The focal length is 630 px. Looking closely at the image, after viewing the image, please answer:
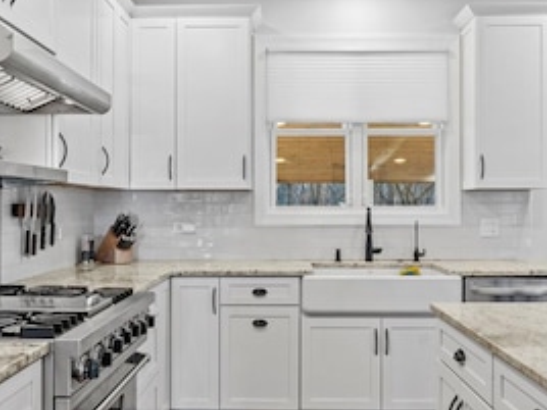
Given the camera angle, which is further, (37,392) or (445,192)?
(445,192)

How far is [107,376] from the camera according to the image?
2115mm

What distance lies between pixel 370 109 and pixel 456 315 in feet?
7.79

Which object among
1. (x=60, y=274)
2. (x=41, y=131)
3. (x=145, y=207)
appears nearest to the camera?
(x=41, y=131)

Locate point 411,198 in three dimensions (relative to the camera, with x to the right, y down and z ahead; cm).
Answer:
(96, -4, 437)

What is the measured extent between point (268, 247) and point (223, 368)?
3.11 feet

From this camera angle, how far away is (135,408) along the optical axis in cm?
259

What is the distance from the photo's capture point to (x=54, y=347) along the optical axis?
173cm

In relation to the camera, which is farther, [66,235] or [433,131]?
[433,131]

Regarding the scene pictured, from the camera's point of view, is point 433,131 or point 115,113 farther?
point 433,131

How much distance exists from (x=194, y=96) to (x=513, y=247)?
7.67 feet

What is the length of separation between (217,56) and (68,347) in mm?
2620

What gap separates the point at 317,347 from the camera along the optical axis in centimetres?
358

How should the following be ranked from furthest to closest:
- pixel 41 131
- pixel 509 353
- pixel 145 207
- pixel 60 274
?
pixel 145 207 > pixel 60 274 > pixel 41 131 > pixel 509 353

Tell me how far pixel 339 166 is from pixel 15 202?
221 cm

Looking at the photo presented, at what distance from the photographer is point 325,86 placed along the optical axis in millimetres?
4246

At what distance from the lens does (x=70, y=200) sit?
3.83m

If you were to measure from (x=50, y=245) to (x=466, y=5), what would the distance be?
3.03 m

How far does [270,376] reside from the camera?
11.8 ft

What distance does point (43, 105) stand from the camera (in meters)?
2.56

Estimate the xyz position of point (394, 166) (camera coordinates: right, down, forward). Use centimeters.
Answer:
(85, -27, 439)

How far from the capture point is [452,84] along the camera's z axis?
4.23 m

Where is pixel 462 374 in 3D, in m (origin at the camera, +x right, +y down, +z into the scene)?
(0.61, 0.55, 2.02)
